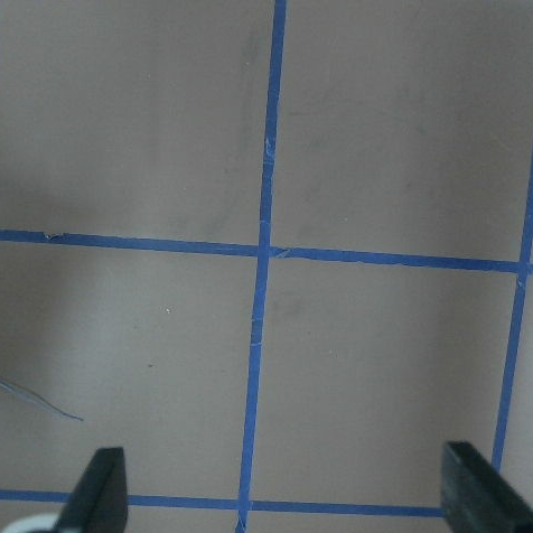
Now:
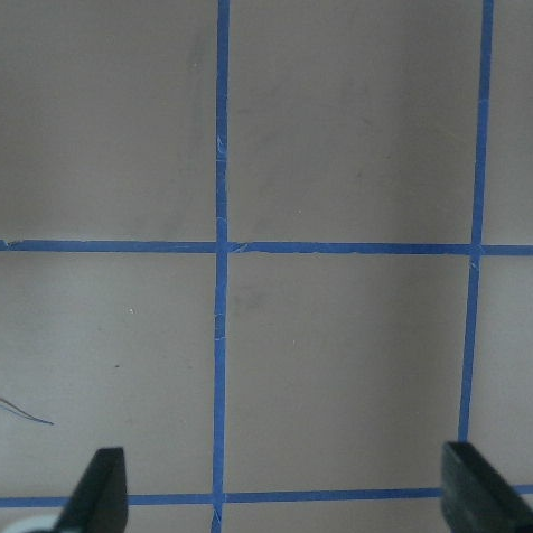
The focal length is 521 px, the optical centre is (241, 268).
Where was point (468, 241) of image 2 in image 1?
[516, 258]
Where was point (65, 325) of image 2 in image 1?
[101, 321]
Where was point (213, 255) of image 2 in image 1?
[254, 259]
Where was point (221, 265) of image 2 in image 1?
[261, 270]
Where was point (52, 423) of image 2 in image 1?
[81, 420]
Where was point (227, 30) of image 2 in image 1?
[283, 30]
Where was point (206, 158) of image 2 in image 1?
[253, 160]
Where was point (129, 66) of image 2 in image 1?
[180, 62]
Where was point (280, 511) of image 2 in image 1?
[306, 521]
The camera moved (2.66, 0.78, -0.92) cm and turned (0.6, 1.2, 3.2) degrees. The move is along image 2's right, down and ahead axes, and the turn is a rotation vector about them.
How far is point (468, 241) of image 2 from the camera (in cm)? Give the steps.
Match in image 1: (516, 258)
Lens distortion: small
With the camera's turn undone = (516, 258) rotated by (-0.6, -1.2, -3.2) degrees = (501, 249)
Parallax in x = 501 − 468 = 33 px
Pixels from centre = 501 − 241 = 260 px
Depth = (focal length × move right − pixels from centre × move ahead) ÷ parallax = (521 × 2.66 − 260 × (-0.92)) ÷ 33 = (1385.86 − (-239.2)) ÷ 33 = 1625.06 ÷ 33 = 49.2 cm
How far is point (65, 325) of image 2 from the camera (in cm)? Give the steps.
Match in image 1: (101, 321)
Lens distortion: small
With the camera's turn undone = (101, 321) rotated by (-0.6, -1.2, -3.2) degrees = (92, 335)
Parallax in x = 92 − 65 = 27 px
Pixels from centre = 92 − 241 = -149 px
Depth = (focal length × move right − pixels from centre × move ahead) ÷ parallax = (521 × 2.66 − (-149) × (-0.92)) ÷ 27 = (1385.86 − 137.08) ÷ 27 = 1248.78 ÷ 27 = 46.3 cm
